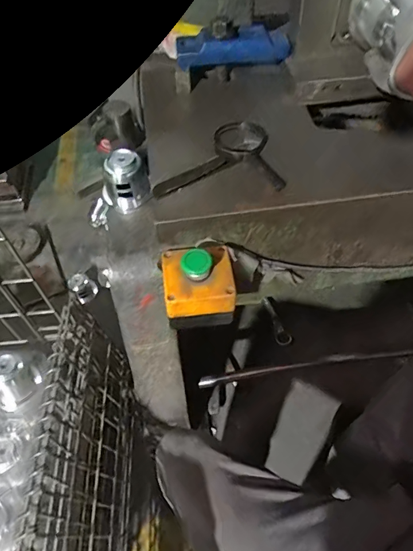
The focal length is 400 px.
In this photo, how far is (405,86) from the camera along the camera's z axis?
401 mm

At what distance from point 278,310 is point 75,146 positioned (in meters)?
1.128

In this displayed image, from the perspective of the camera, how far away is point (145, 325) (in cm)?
69.3

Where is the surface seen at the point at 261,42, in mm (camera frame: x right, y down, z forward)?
(75, -317, 544)

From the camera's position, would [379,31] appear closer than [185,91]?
Yes

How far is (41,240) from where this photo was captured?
134.1 cm

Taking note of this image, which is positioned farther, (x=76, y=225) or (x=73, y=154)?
(x=73, y=154)

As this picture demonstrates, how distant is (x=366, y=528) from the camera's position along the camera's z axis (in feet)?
1.523

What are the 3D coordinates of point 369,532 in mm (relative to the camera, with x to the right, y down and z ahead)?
(188, 296, 459)

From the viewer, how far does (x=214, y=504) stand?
493mm

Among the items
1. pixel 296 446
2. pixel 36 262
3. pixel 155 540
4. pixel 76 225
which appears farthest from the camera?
pixel 76 225

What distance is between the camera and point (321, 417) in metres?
1.061

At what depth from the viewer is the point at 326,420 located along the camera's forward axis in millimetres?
1057

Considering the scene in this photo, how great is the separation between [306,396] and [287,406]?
5.7 centimetres

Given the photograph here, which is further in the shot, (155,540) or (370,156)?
(155,540)

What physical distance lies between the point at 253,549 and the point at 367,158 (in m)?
0.484

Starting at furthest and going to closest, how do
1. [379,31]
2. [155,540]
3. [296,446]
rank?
1. [296,446]
2. [155,540]
3. [379,31]

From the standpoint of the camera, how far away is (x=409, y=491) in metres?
0.458

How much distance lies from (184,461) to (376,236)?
1.308ft

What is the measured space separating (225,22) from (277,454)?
0.963 m

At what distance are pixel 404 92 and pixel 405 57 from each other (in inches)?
1.24

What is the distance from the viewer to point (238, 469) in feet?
1.783

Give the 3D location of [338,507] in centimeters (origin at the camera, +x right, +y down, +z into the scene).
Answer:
(16.1, 28.3, 48.7)
